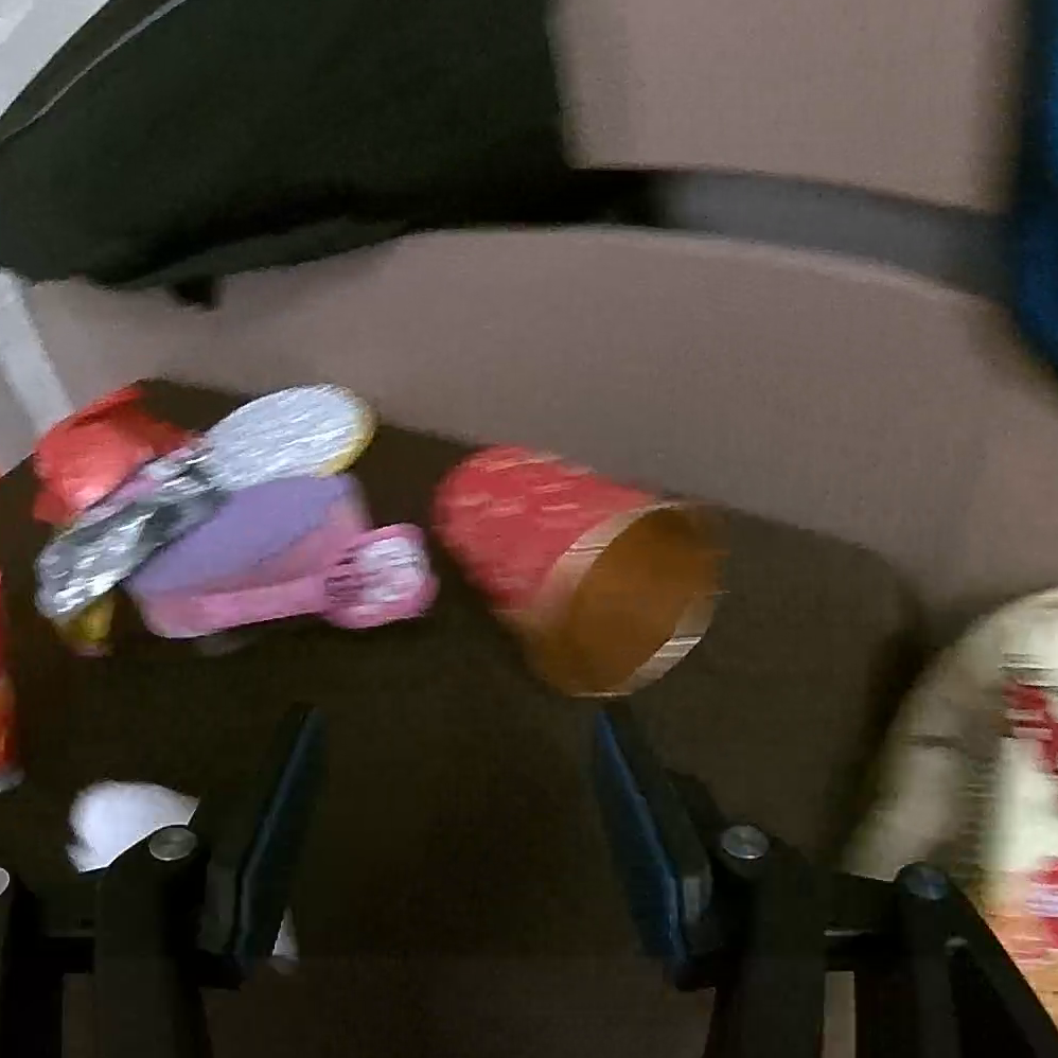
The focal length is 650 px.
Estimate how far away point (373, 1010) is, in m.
0.143
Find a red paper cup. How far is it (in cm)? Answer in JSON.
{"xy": [567, 534], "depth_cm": 17.8}
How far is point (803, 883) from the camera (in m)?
0.064
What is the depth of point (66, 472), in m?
0.296
